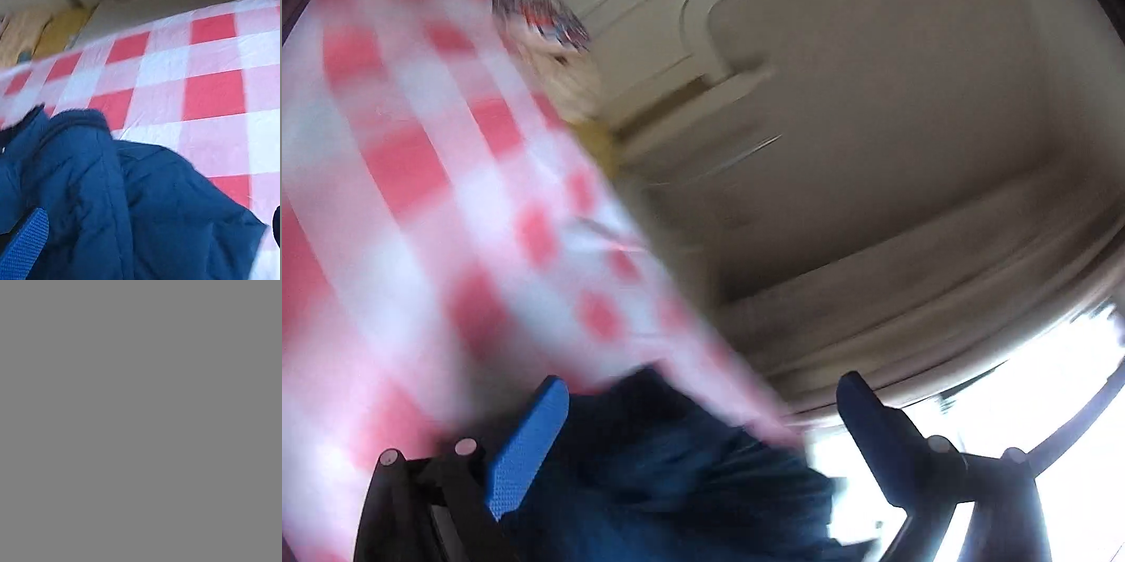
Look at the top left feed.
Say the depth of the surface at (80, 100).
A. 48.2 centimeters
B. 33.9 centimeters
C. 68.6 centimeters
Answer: B
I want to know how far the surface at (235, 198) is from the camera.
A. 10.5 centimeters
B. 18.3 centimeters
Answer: B
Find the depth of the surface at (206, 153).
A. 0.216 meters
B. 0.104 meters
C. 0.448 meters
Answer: A
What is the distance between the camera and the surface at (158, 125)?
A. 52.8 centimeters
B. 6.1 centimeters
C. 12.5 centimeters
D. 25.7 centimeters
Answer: D
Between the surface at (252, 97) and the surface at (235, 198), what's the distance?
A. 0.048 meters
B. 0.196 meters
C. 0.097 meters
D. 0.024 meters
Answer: C
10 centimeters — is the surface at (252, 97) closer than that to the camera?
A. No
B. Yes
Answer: A
